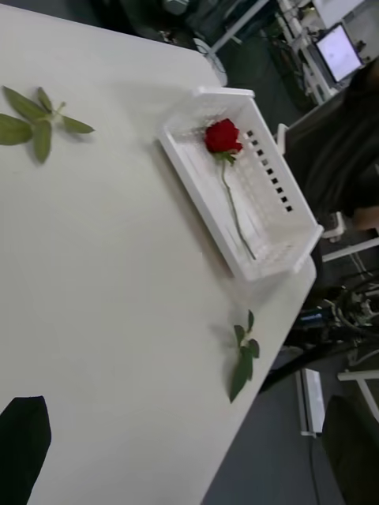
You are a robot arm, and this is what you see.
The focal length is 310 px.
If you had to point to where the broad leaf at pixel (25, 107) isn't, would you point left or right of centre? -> right
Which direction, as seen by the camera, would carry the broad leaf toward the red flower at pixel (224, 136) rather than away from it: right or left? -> right
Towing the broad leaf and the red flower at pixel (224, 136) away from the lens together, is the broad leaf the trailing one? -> yes
